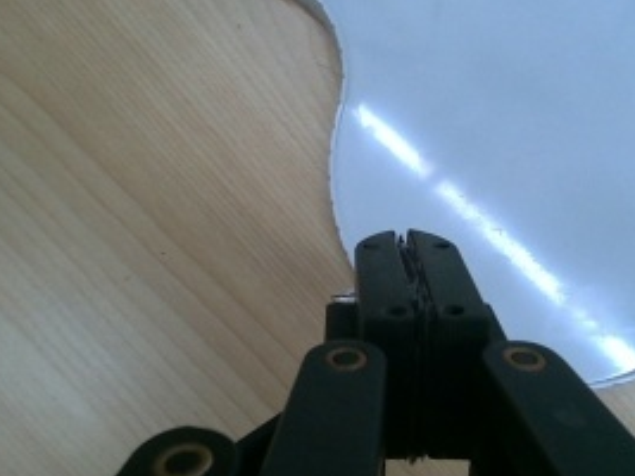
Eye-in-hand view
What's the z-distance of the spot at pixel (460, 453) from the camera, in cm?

About 7.9 centimetres.

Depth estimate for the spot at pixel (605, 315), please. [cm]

About 18.3 centimetres.

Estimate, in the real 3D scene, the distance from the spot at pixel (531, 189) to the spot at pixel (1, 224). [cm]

About 22.2 centimetres.

